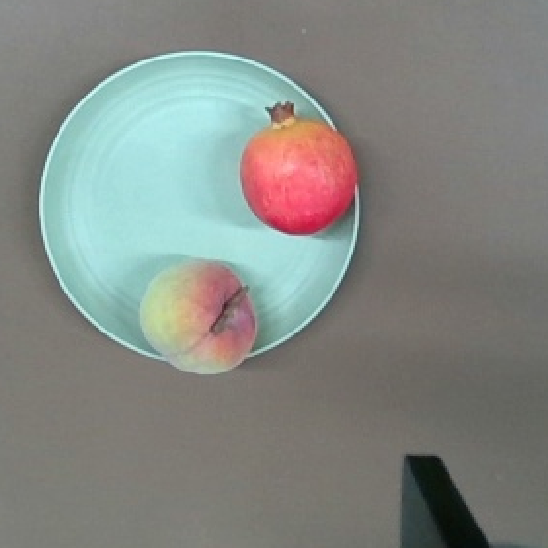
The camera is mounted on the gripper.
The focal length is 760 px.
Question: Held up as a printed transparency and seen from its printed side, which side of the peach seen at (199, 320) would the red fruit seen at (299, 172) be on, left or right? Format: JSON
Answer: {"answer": "right"}

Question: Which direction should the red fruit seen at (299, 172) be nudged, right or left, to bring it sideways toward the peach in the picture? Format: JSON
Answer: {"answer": "left"}

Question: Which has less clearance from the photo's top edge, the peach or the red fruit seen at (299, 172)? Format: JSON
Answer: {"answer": "the red fruit"}

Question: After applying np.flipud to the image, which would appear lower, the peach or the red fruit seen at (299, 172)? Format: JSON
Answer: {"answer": "the red fruit"}

